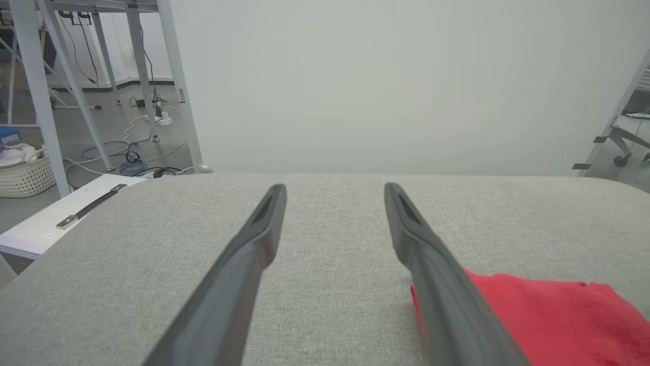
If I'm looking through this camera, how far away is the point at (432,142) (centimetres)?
About 68.7 cm

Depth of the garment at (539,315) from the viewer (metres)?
About 0.197 m

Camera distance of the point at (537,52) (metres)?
About 0.572 m

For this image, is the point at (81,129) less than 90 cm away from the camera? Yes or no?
No

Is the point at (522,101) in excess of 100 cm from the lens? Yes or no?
No

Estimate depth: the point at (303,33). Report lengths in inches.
About 21.7 in

